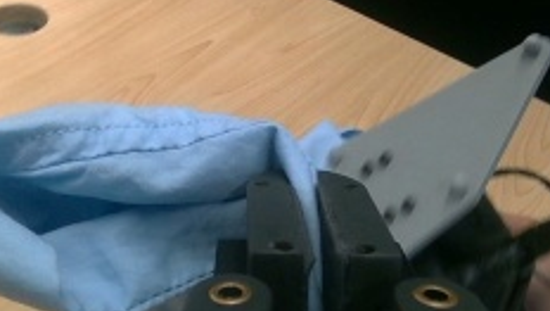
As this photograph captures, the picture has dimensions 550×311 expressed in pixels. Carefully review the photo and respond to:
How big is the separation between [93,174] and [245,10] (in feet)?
1.34

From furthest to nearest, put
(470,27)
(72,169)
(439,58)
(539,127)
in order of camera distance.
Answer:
(470,27) → (439,58) → (539,127) → (72,169)

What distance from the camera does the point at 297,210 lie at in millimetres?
94

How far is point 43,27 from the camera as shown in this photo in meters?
0.43

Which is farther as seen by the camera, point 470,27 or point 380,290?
point 470,27

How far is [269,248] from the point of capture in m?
0.08

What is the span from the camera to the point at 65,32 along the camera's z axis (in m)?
0.43

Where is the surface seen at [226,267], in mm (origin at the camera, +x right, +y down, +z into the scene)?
(-9, 20, 90)

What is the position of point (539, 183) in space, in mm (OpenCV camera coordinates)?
(195, 22, 386)

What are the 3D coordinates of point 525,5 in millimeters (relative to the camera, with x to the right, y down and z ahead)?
(312, -185, 667)

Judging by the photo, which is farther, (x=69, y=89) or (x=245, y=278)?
(x=69, y=89)

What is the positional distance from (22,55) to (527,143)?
405mm

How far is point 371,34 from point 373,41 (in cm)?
1.2

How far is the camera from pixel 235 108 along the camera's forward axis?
39.5cm

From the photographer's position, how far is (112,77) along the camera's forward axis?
0.40 meters

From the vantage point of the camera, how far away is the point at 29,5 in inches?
17.73

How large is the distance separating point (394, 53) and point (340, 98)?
9.5cm

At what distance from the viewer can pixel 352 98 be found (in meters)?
0.43

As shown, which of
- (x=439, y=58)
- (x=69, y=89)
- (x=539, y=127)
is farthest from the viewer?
(x=439, y=58)

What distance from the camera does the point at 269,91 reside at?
0.42 metres

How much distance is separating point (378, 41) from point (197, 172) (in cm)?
40.5

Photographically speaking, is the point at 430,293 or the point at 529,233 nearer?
the point at 430,293

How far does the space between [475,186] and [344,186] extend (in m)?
0.06
